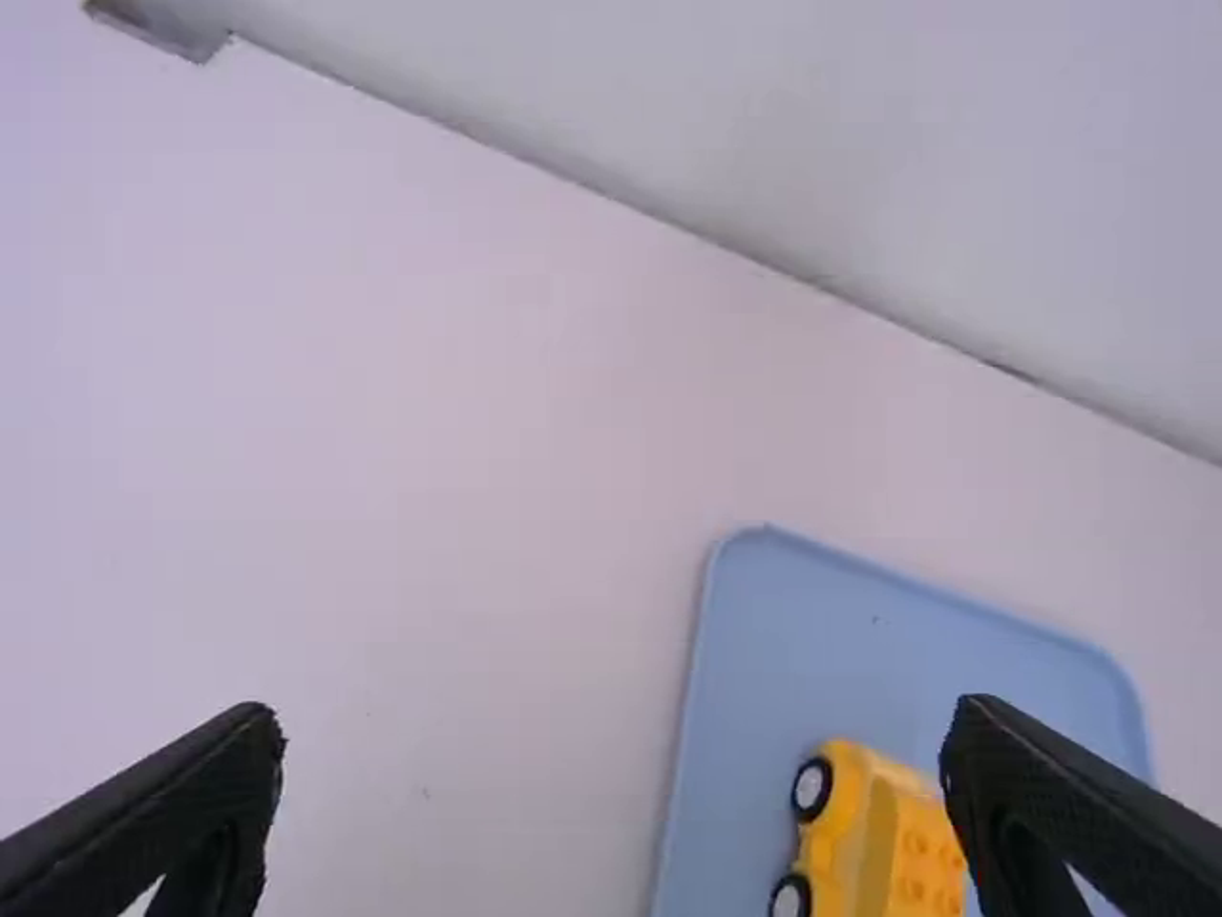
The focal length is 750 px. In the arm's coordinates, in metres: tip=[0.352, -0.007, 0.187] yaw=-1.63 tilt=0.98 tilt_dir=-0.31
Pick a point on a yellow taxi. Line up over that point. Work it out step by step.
Yellow taxi: at (869, 841)
Where the gripper would land: (423, 820)
Gap right in the picture: about 0.166 m
Gap up in the picture: about -0.008 m
Picture right, in the arm's axes = (cos(yaw), sin(yaw)) = (cos(-1.63), sin(-1.63)) = (-0.059, -0.998)
Picture up, in the arm's axes = (-sin(yaw), cos(yaw)) = (0.998, -0.059)
Move = gap right * picture right + gap up * picture up = 0.166 * (-0.059, -0.998) + (-0.008) * (0.998, -0.059) = (-0.018, -0.165) m
Goal = tip + move = (0.352, -0.007) + (-0.018, -0.165) = (0.334, -0.172) m
Length of the move = sqrt((-0.018)^2 + (-0.165)^2) = 0.166 m
Lined up before moving (within 0.02 m)? 0.166 >= 0.02, so no
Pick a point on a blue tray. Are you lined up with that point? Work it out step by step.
Blue tray: at (764, 640)
Where the gripper would land: (423, 820)
Gap right in the picture: about 0.155 m
Gap up in the picture: about 0.080 m
Picture right, in the arm's axes = (cos(yaw), sin(yaw)) = (cos(-1.63), sin(-1.63)) = (-0.059, -0.998)
Picture up, in the arm's axes = (-sin(yaw), cos(yaw)) = (0.998, -0.059)
Move = gap right * picture right + gap up * picture up = 0.155 * (-0.059, -0.998) + 0.080 * (0.998, -0.059) = (0.071, -0.159) m
Goal = tip + move = (0.352, -0.007) + (0.071, -0.159) = (0.423, -0.166) m
Length of the move = sqrt(0.071^2 + (-0.159)^2) = 0.174 m
Lined up (within 0.02 m)? 0.174 >= 0.02, so no
